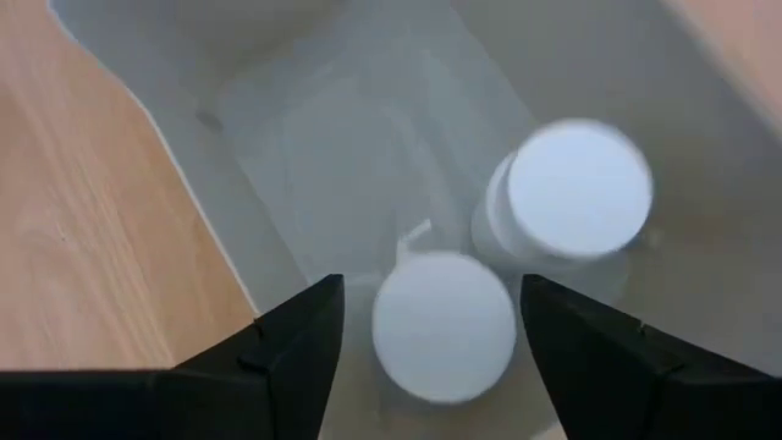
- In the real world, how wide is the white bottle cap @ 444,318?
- 3 cm wide.
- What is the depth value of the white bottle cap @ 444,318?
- It's roughly 9 cm from the lens.
